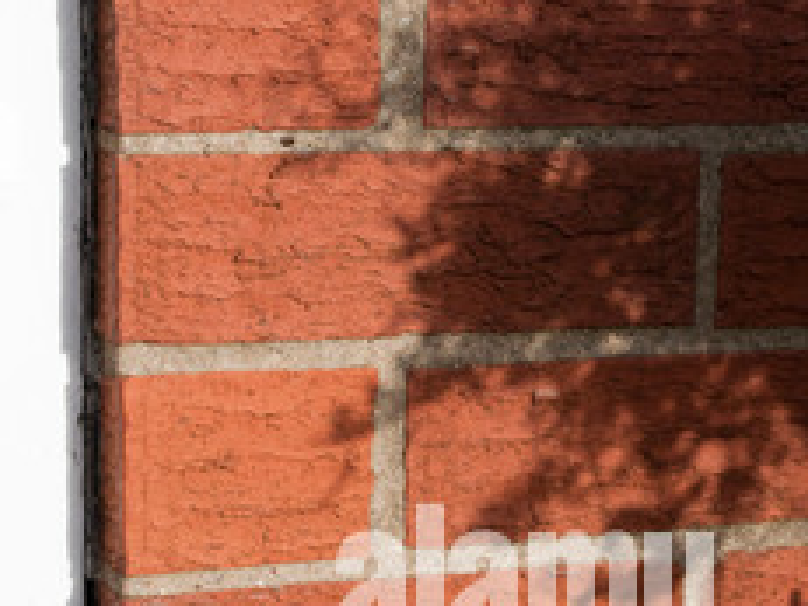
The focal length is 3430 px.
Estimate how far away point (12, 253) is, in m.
1.231
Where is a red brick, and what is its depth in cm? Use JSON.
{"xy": [390, 243], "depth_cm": 124.3}
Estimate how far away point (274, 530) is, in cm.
125.1
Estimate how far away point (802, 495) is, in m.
1.333
